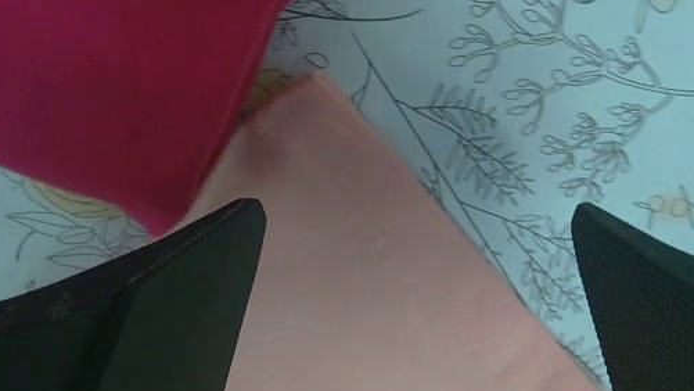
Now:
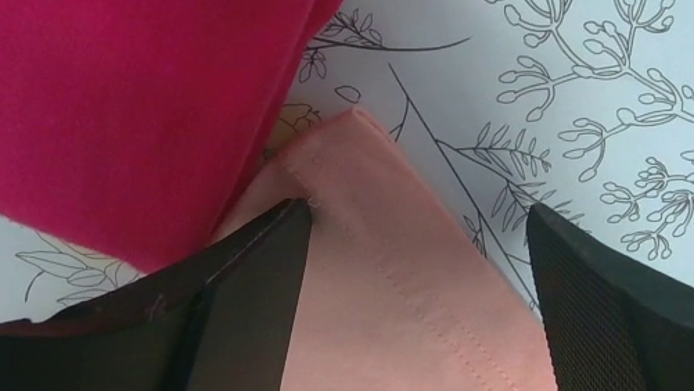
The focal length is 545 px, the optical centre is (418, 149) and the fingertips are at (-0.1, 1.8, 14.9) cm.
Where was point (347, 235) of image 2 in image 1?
[315, 190]
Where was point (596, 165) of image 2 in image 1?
[536, 120]
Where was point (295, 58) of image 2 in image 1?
[268, 32]
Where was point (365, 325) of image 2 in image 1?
[331, 274]
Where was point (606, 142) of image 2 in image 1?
[543, 99]
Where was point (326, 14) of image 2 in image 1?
out of view
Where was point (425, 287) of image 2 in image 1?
[389, 238]
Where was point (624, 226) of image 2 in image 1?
[561, 174]
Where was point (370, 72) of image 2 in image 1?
[336, 40]
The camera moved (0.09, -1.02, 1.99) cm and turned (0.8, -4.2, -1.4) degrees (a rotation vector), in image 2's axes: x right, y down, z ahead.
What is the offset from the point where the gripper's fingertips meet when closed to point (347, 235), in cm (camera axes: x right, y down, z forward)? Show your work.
Same point in image 1: (315, 190)
Lens distortion: small
With the camera's turn undone = (315, 190) rotated by (-0.8, 4.2, 1.4) degrees = (355, 195)
Disparity in y = 195 − 235 = -40 px
Pixels from centre = 195 − 149 = 46 px
Depth = (focal length × move down − pixels from centre × move ahead) ÷ disparity = (545 × (-1.02) − 46 × 1.99) ÷ (-40) = (-555.9 − 91.54) ÷ (-40) = -647.44 ÷ (-40) = 16.2 cm
Right of the camera = (x − centre x) × depth ÷ focal length = (347 − 418) × 16.2 ÷ 545 = -2.1 cm
Down from the camera = (y − centre y) × depth ÷ focal length = (235 − 149) × 16.2 ÷ 545 = 2.6 cm
Offset = (right, down, depth) − fingertips = (-2.1, 2.6, 16.2) − (-0.1, 1.8, 14.9) = (-2.0, 0.8, 1.3) cm
Is that point where the fingertips would close? maybe
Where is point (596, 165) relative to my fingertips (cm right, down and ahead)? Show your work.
Same point in image 1: (536, 120)
Lens distortion: small
With the camera's turn undone = (536, 120) rotated by (-0.8, 4.2, 1.4) degrees = (579, 131)
Disparity in y = 131 − 165 = -34 px
Pixels from centre = 131 − 149 = -18 px
Depth = (focal length × move down − pixels from centre × move ahead) ÷ disparity = (545 × (-1.02) − (-18) × 1.99) ÷ (-34) = (-555.9 − (-35.82)) ÷ (-34) = -520.08 ÷ (-34) = 15.3 cm
Right of the camera = (x − centre x) × depth ÷ focal length = (596 − 418) × 15.3 ÷ 545 = 5.0 cm
Down from the camera = (y − centre y) × depth ÷ focal length = (165 − 149) × 15.3 ÷ 545 = 0.4 cm
Offset = (right, down, depth) − fingertips = (5.0, 0.4, 15.3) − (-0.1, 1.8, 14.9) = (5.1, -1.4, 0.4) cm
Is that point where the fingertips would close? no
